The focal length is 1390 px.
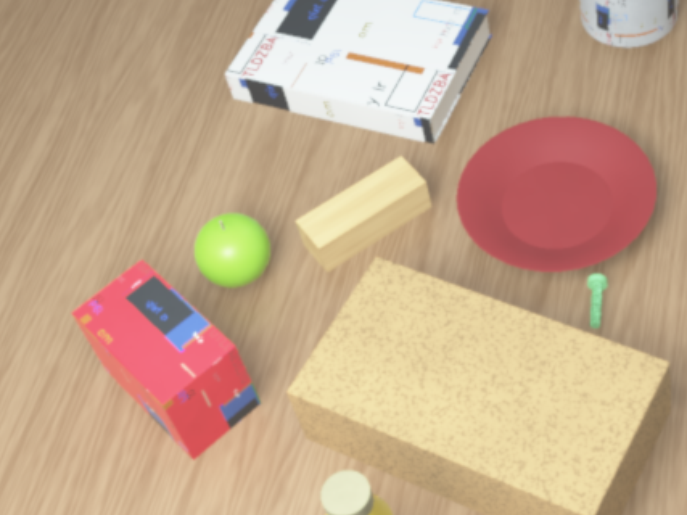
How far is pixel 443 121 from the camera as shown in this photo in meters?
1.197

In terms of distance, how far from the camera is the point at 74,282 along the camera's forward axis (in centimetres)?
116.9

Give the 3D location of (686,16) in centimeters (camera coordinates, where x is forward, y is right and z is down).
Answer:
(122.0, 30.7, -21.5)

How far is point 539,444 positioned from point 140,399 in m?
0.312

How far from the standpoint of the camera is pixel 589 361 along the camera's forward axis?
3.114 feet

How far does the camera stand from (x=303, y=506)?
1004 mm

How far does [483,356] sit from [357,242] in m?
0.193

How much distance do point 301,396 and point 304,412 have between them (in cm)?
2.3

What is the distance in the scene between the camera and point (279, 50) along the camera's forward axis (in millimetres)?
1245

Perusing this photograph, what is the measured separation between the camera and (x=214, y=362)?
99.4 centimetres

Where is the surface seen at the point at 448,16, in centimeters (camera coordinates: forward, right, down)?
(123.1, 9.3, -21.5)

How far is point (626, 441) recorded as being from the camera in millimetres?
907

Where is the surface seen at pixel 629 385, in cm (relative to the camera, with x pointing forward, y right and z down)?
(93.2, 19.3, 8.7)

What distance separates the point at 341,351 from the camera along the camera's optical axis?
39.14 inches

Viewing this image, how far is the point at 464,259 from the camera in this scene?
110.6cm
